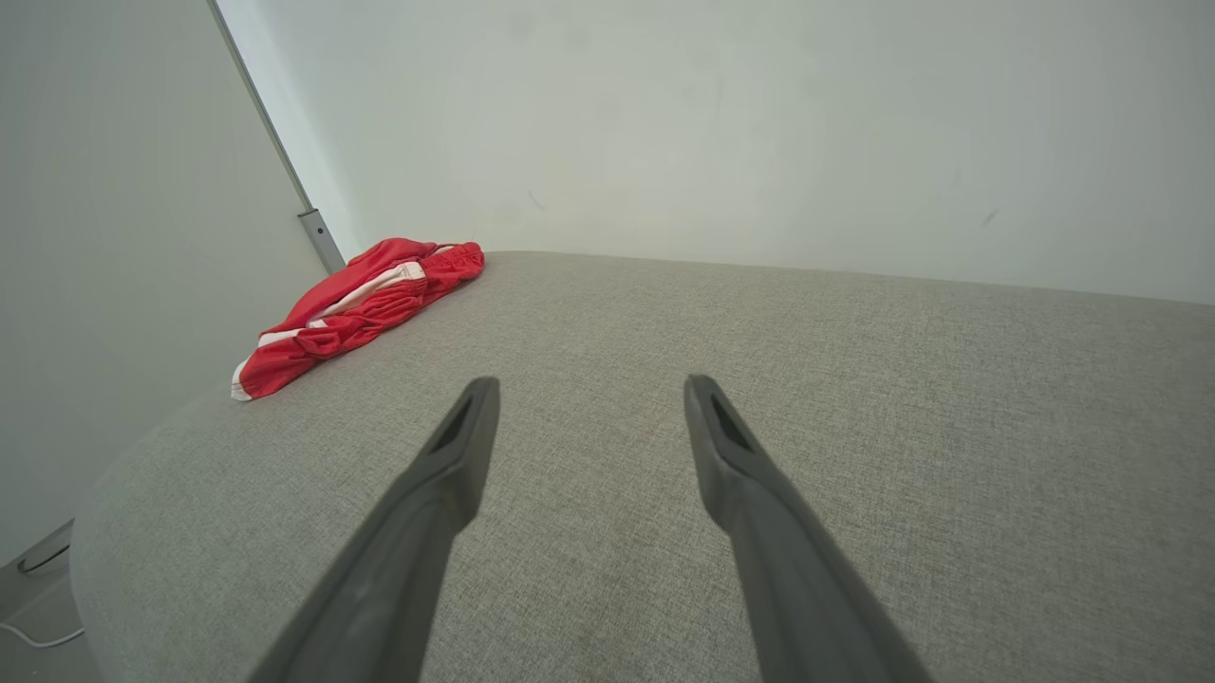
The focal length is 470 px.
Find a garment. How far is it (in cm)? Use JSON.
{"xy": [355, 309], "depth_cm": 40.8}
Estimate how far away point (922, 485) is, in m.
0.178
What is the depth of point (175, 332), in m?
0.805
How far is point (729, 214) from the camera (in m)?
0.550
